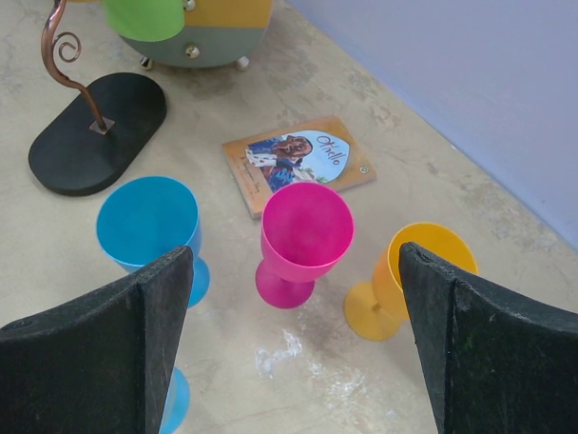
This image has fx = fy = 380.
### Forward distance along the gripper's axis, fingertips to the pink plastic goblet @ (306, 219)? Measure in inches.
6.0

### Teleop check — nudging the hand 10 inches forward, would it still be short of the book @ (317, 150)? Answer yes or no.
yes

